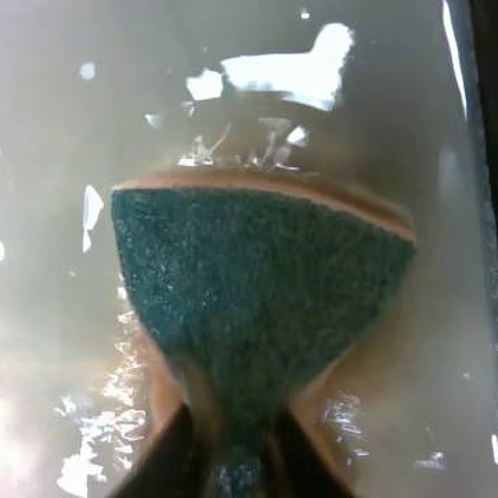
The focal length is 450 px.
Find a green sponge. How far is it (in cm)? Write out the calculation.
Pixel: (266, 260)
Edge pixels: (113, 216), (325, 367)
Size in pixels = √((325 − 113)² + (367 − 216)²) = 260 px
Physical size ≈ 5.1 cm
Depth = focal length × physical size ÷ size in pixels = 450 × 5.1 ÷ 260 = 8.8 cm
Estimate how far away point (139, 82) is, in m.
0.097
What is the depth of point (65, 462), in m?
0.118
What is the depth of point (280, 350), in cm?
8.5
